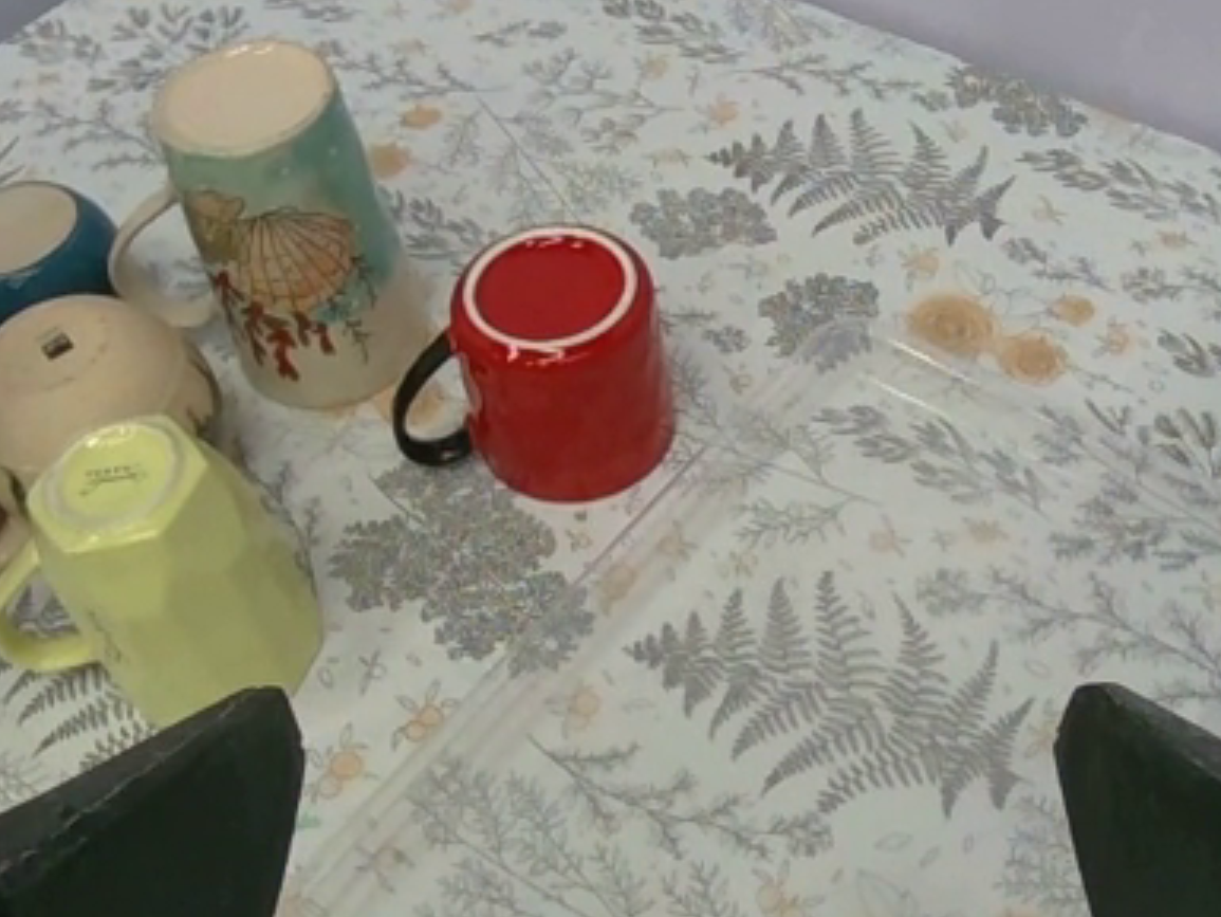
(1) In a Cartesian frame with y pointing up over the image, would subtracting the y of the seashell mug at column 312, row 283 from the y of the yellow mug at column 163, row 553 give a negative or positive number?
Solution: negative
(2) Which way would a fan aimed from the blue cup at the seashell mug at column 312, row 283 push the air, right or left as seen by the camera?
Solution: right
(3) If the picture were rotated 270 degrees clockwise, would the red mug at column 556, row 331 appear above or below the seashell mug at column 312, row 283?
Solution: above
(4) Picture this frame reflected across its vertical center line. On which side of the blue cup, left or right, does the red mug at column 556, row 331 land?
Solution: left
